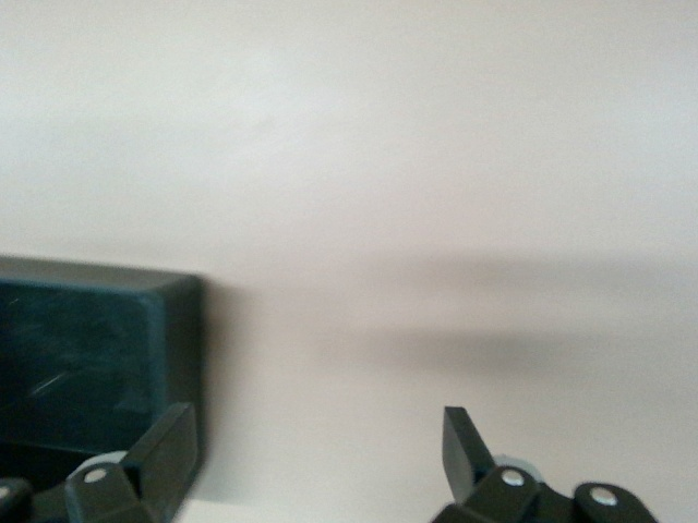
How far ahead along the tool axis is the box @ [97, 360] from the TCP?
Answer: about 9.8 inches
how much left or right till im lined up with the box @ [97, 360]
Answer: left by 9.5 inches
